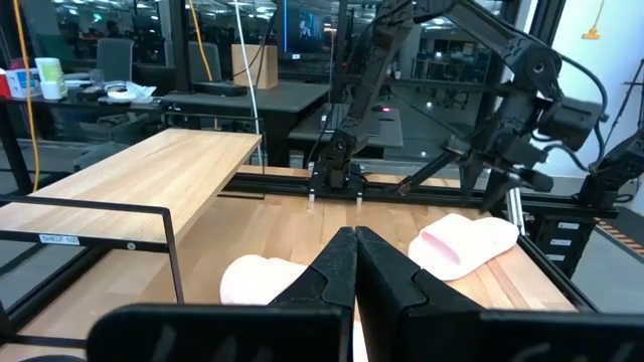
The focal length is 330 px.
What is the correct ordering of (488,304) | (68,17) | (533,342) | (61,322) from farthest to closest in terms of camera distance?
(68,17)
(488,304)
(61,322)
(533,342)

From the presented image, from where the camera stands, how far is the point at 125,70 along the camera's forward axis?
2.727 meters

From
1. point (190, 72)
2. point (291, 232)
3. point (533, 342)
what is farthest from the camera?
point (190, 72)

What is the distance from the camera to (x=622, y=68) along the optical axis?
2499 mm

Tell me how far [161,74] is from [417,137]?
7.834 ft

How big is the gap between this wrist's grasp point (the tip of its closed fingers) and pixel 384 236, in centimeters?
51.4

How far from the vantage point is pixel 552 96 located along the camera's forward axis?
48.6 cm

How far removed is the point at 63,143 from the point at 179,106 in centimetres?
342.8

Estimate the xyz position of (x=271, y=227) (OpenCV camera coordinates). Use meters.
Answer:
(-0.101, 0.082, 0.613)

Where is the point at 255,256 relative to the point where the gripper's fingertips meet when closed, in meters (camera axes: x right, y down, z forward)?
(-0.109, 0.084, 0.352)

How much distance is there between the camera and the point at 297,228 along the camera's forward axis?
24.32 inches

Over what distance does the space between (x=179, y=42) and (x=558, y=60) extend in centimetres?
104.6

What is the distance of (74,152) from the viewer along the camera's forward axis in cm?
328.5

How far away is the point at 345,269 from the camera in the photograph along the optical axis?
0.072 meters

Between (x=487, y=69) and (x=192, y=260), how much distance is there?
341.8 centimetres

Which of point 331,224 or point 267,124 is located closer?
point 331,224

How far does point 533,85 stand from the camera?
494 millimetres

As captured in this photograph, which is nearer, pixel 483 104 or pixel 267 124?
pixel 267 124

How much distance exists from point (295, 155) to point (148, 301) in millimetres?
668

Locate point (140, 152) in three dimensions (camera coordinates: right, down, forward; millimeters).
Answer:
(-298, -52, 524)

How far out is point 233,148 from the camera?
57.1 cm

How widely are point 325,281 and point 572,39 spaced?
3.189 m

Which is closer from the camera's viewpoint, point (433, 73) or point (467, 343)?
point (467, 343)

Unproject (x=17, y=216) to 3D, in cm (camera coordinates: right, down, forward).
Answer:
(-31.2, 3.3, 32.7)

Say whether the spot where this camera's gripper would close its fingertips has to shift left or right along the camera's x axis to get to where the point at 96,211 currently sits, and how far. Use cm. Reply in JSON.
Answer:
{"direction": "left", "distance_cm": 25.4}

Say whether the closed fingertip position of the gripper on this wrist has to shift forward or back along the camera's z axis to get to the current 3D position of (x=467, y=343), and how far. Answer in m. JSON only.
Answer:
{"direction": "back", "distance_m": 0.072}

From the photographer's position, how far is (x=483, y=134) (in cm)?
54.5
